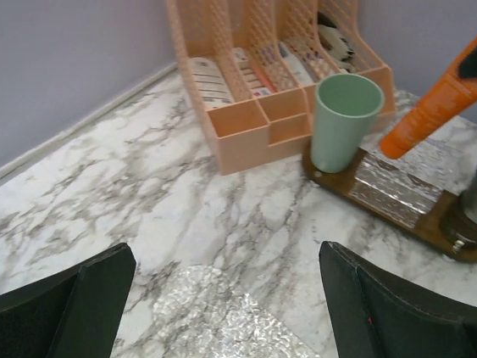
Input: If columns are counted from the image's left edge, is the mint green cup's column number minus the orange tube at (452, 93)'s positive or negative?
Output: Negative.
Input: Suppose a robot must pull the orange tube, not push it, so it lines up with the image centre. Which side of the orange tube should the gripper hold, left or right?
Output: Left.
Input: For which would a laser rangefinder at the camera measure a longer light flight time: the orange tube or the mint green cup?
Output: The mint green cup.
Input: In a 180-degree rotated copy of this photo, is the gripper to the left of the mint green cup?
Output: No.
